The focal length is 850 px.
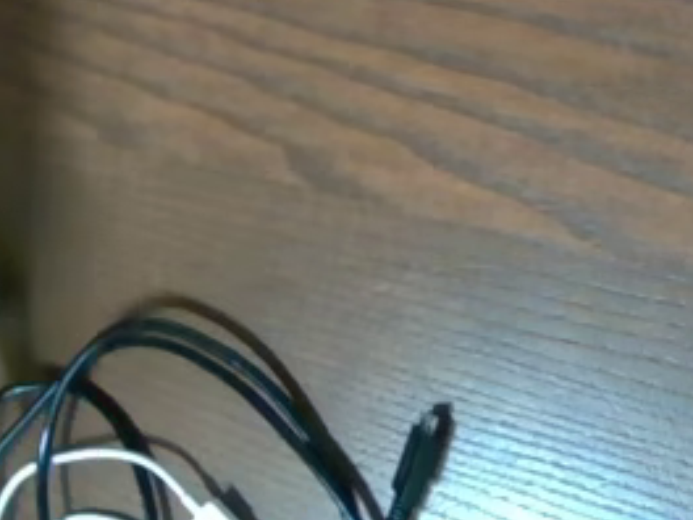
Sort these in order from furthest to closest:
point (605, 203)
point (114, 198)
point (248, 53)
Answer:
point (114, 198) → point (248, 53) → point (605, 203)

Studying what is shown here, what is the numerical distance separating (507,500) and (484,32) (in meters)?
0.14

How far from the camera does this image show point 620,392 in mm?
229

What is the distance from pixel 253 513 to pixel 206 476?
0.02 m

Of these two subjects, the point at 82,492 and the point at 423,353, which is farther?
the point at 82,492

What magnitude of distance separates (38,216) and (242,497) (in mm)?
134

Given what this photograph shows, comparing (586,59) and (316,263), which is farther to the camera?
(316,263)

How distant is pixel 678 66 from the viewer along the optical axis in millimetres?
221

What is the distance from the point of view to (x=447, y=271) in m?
0.25

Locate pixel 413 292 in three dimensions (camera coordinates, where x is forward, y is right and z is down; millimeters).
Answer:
(260, 21, 10)

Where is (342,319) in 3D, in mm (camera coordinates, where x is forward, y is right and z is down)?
(272, -1, 19)

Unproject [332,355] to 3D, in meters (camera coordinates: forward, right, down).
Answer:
(0.274, -0.004, 0.031)

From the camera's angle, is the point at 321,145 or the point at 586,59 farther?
the point at 321,145

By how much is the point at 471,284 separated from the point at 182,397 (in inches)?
4.57

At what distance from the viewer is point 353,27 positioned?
268 mm

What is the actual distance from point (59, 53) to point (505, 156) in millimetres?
178

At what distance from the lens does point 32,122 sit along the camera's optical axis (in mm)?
336

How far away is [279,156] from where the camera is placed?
282mm

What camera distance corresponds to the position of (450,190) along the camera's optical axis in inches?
9.97

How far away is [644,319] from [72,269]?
8.23 inches

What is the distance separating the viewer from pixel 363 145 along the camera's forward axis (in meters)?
0.27

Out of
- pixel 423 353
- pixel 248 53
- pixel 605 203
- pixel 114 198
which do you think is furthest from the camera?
pixel 114 198

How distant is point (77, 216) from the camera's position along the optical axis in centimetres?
32.6
